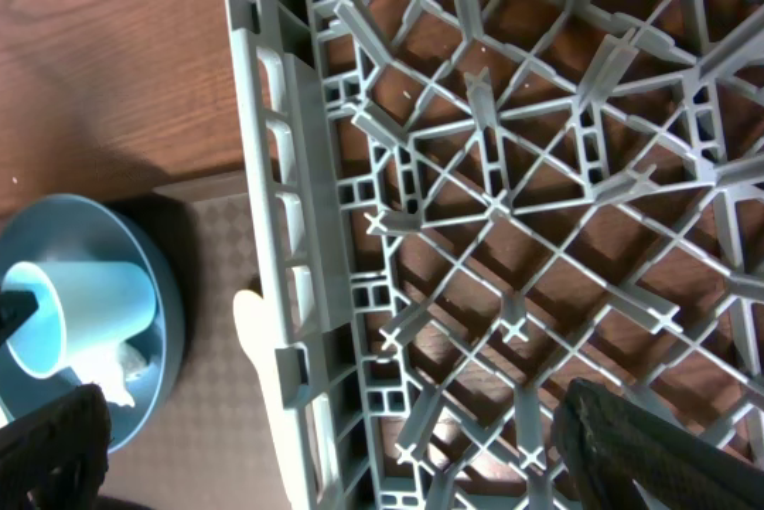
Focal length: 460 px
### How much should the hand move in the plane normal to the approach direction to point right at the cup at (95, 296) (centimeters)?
You'd move 15.3 cm to the left and 8.1 cm down.

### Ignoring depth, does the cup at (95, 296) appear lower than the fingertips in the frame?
No.

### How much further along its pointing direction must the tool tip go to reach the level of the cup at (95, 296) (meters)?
Close to 0.190 m.

